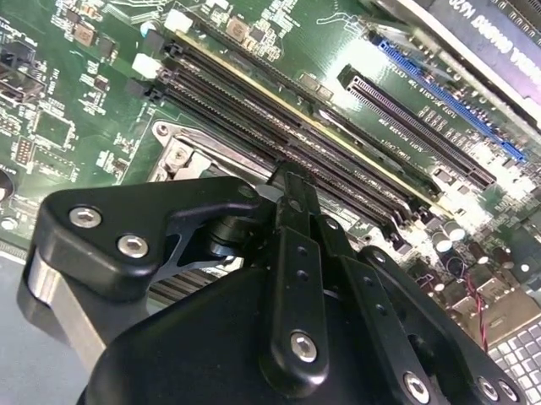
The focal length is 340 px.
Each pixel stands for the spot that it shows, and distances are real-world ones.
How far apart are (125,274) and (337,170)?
0.406ft

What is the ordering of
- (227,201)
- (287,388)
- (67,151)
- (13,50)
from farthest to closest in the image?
(67,151) → (13,50) → (227,201) → (287,388)

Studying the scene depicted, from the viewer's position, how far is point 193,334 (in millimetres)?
64

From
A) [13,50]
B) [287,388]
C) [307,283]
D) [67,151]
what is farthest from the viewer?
[67,151]

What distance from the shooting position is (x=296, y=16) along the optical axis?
5.34 inches

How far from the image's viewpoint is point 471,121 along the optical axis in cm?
14.9

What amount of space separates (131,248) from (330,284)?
5.9 cm

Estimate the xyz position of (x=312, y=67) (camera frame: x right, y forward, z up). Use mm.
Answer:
(19, 146, 58)

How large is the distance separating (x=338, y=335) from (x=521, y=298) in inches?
6.54

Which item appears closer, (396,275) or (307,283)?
(307,283)

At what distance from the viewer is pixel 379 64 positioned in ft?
0.475

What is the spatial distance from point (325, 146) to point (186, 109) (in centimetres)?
6.8

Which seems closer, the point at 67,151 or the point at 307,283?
the point at 307,283

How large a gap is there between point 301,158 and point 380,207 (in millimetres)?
54

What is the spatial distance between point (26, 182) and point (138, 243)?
150mm

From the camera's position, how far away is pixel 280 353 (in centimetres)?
6.1

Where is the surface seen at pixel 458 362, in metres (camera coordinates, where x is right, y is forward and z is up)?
(0.049, 0.086, -0.042)

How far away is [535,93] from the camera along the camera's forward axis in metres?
0.081

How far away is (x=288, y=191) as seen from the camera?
0.137 m

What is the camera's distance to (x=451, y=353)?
8.9cm

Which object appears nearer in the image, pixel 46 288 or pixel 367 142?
pixel 46 288

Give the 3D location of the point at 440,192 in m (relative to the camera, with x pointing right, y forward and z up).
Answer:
(0.082, 0.160, 0.003)

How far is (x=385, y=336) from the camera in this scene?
0.076 meters
